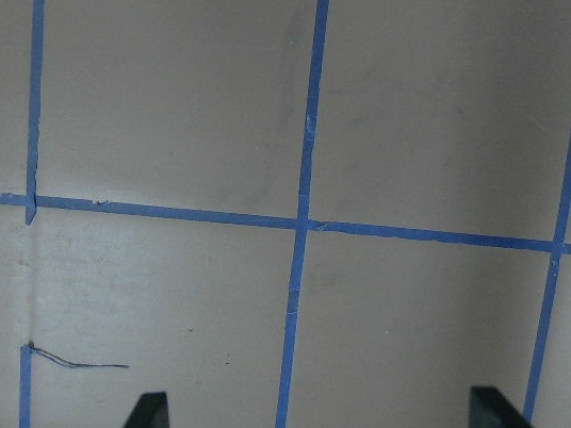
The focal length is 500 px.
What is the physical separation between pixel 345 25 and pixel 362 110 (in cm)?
7.4

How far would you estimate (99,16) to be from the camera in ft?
1.400

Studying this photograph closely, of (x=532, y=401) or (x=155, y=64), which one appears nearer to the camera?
(x=155, y=64)

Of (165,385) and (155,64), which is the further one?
(165,385)

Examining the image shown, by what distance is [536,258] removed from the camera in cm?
46.2

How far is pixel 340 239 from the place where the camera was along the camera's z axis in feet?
1.494

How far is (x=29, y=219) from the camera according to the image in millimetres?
447

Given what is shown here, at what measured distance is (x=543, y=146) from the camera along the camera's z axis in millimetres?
449

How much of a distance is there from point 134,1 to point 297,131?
0.178m

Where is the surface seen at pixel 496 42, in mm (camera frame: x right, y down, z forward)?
(184, -150, 437)

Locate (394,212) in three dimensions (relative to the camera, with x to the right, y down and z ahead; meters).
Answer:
(0.100, -0.001, 0.453)

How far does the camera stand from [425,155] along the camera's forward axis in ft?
1.469

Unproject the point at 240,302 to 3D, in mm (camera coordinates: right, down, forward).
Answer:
(-42, 83, 461)

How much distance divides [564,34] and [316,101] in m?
0.223

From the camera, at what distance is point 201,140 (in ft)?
1.449

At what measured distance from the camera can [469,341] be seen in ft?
1.542

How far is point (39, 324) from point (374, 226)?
0.325m

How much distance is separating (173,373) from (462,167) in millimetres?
330

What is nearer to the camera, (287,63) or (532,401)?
(287,63)

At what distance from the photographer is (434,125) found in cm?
44.5

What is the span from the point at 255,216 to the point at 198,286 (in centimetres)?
8.4
